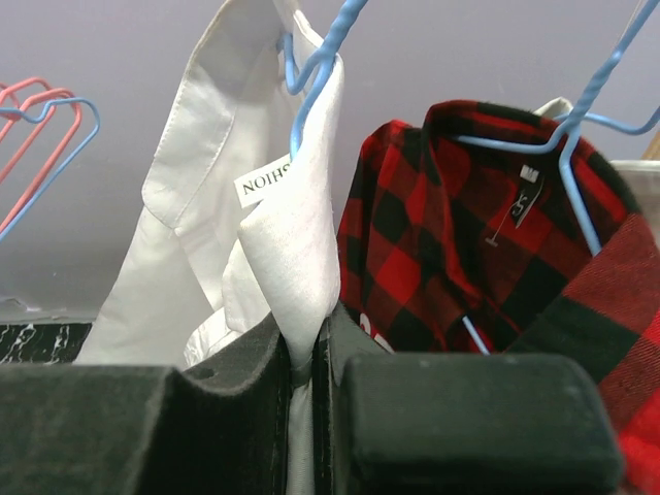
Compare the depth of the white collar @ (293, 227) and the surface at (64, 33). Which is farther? The surface at (64, 33) sits farther back.
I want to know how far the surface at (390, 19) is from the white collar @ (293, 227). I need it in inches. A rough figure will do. It's about 16 inches.
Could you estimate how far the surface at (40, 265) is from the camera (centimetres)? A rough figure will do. Close to 62 centimetres.
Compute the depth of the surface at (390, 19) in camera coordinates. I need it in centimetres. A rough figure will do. Depth: 42 centimetres.
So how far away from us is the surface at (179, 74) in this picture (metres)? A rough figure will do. Depth: 0.45 metres.
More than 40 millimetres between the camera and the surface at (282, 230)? Yes
